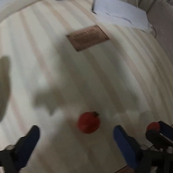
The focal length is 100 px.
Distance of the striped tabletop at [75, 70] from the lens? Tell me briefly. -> The depth is 16.8 centimetres.
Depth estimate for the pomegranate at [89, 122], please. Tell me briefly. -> Looks like 13.6 centimetres.
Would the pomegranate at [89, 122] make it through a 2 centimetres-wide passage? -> Nope.
